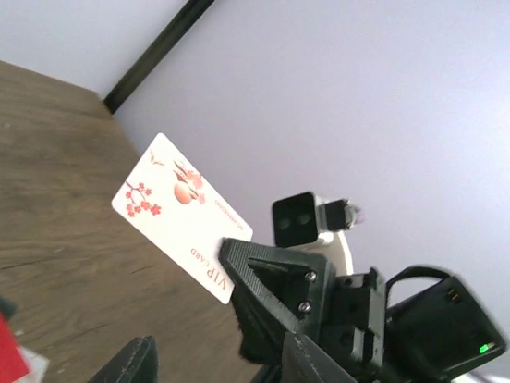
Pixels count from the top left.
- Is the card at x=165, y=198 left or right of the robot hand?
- left
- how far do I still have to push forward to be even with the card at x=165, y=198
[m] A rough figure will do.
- 0.10 m
